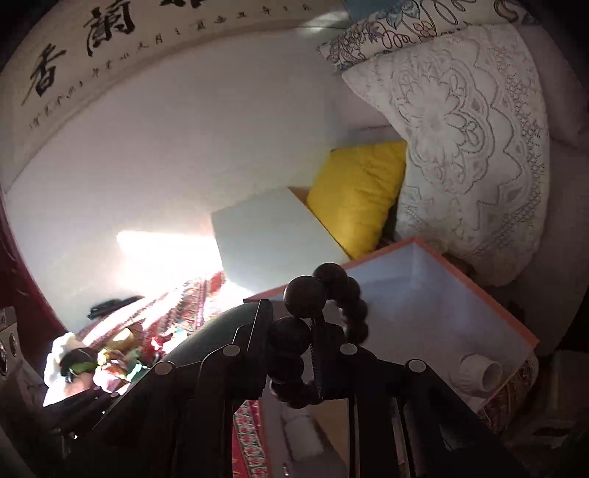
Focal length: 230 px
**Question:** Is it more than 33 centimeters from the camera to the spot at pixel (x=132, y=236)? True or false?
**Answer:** true

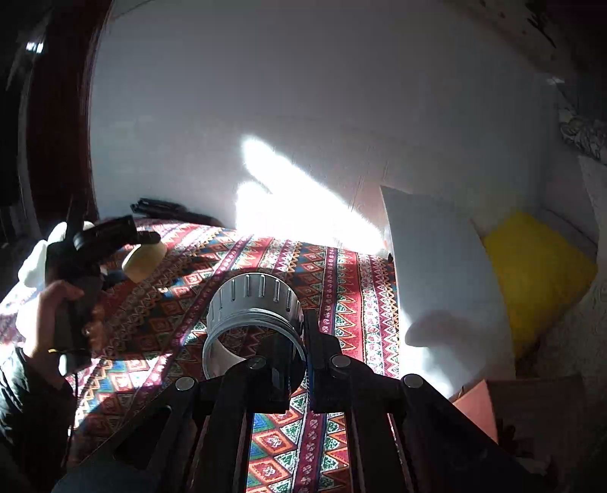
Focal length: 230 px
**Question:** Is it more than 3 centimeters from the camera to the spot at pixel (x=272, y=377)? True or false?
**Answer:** true

